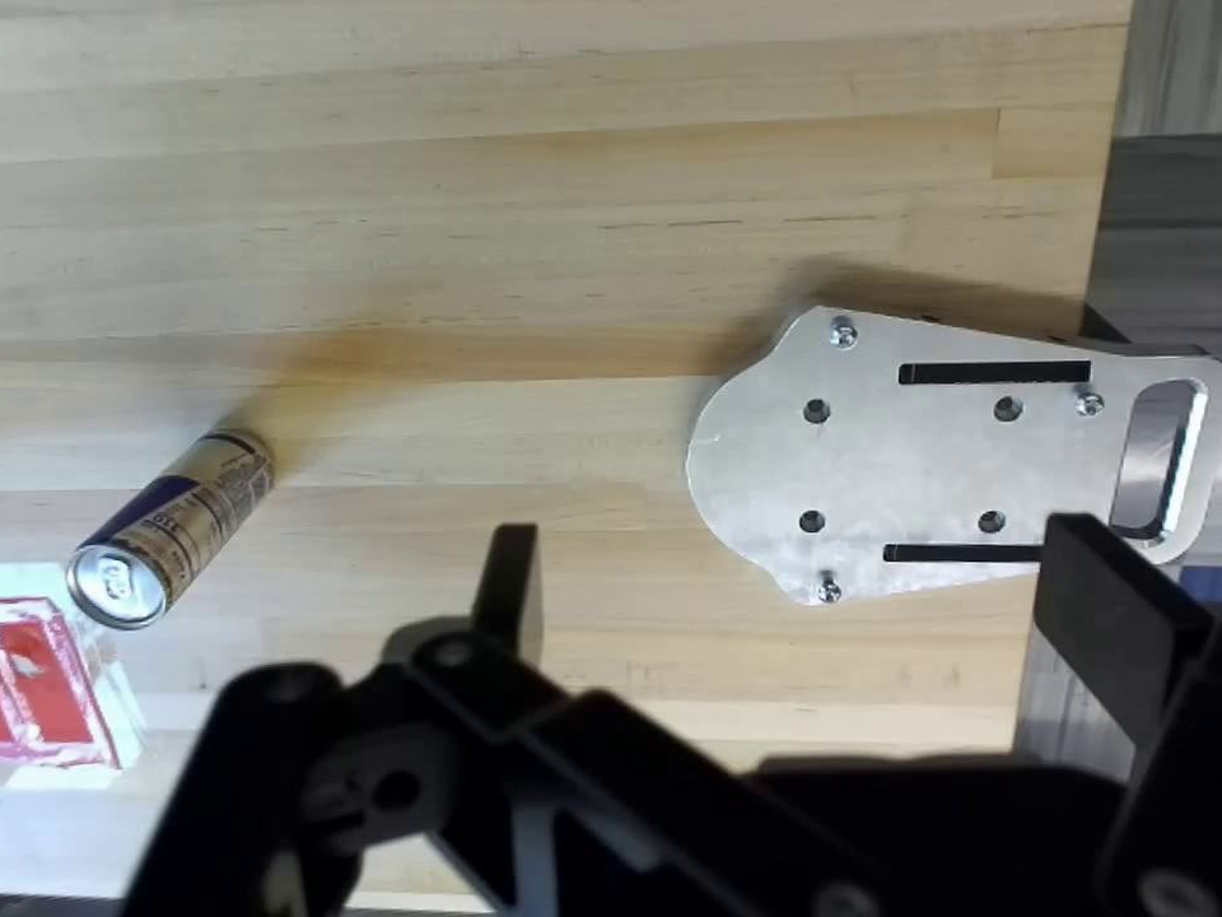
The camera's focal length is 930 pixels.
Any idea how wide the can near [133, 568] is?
51 millimetres.
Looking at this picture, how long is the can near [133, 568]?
139 millimetres.
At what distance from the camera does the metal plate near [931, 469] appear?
522 millimetres.
